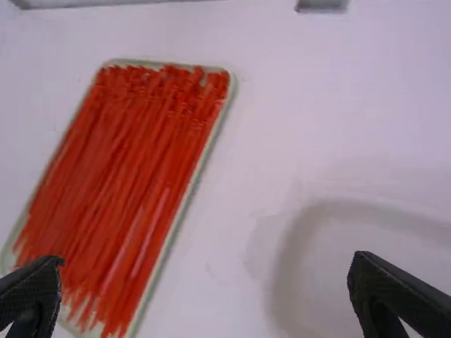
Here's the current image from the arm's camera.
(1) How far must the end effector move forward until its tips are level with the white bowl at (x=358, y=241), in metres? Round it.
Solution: Roughly 0.14 metres
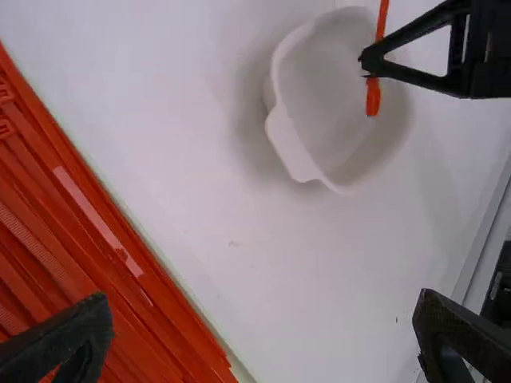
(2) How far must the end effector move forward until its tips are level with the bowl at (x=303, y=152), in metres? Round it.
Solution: Roughly 0.16 metres
